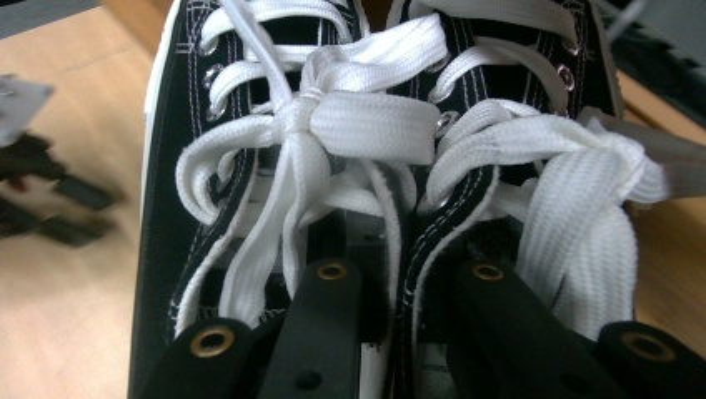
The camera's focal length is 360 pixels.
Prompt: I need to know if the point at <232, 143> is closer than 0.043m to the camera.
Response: No

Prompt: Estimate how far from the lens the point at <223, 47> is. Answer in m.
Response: ~0.121m

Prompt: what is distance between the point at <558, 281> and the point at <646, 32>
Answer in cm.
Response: ~196.4cm

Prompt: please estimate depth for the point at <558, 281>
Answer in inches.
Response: ~3.1in

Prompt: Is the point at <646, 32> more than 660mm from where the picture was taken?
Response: Yes

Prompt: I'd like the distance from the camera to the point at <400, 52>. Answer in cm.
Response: ~9.6cm

